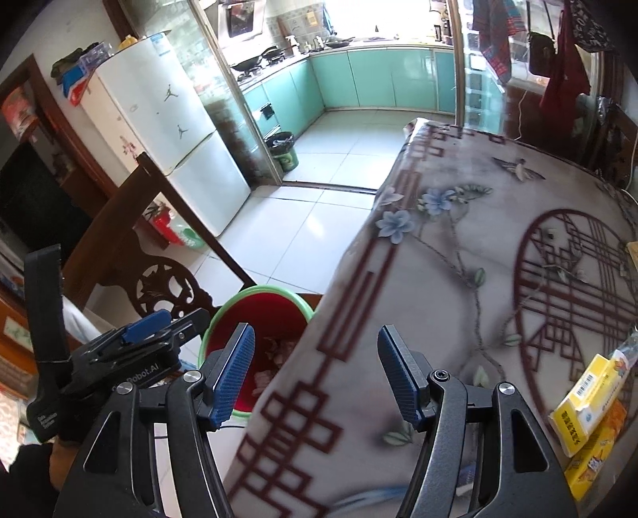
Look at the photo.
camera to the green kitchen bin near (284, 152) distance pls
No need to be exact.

I'd estimate 176 cm.

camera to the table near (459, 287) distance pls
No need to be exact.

I'd estimate 27 cm.

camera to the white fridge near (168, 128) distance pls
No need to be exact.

I'd estimate 107 cm.

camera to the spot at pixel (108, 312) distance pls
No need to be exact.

I'd estimate 161 cm.

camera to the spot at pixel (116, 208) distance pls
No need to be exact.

I'd estimate 38 cm.

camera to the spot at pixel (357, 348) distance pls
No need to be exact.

I'd estimate 27 cm.

